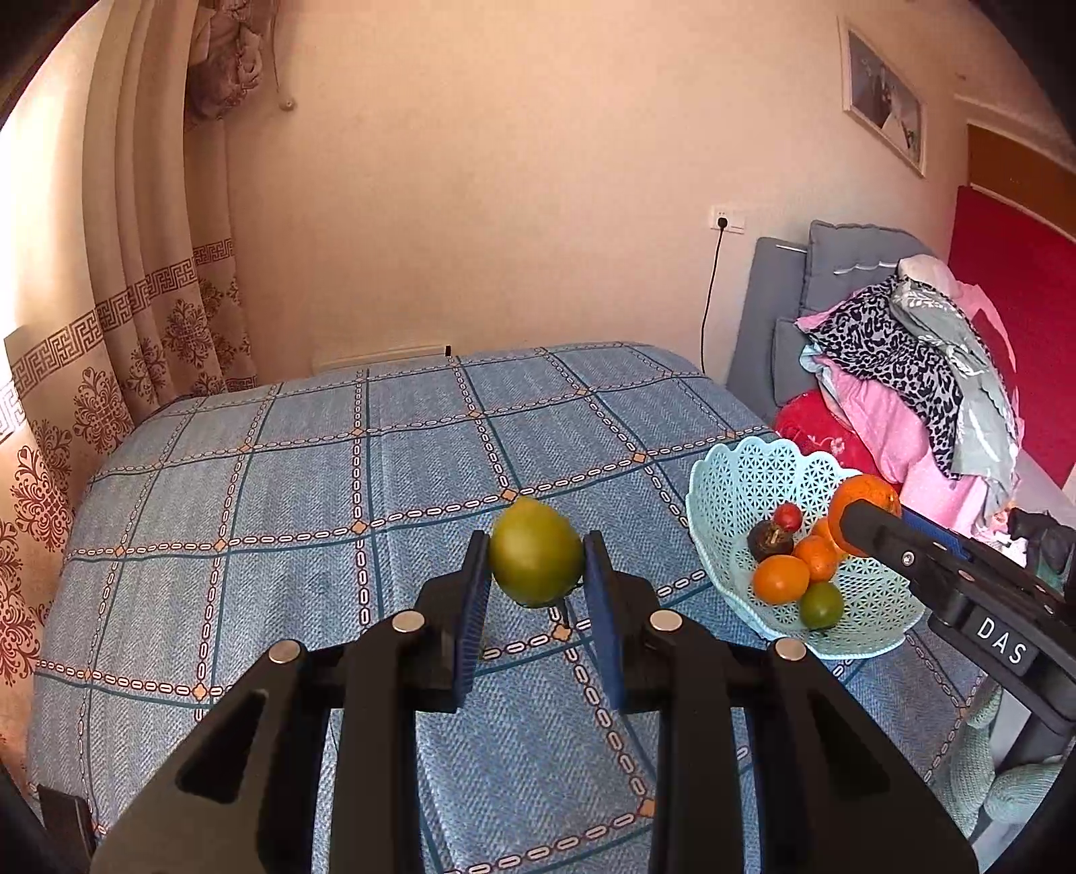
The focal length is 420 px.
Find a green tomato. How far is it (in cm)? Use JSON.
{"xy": [536, 550], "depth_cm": 11.0}
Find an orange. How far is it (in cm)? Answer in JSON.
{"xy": [782, 577], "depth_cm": 23.3}
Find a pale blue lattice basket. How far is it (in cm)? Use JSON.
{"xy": [738, 487], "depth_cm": 32.2}
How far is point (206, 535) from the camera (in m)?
0.266
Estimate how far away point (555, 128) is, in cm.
90.9
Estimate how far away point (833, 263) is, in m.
1.131
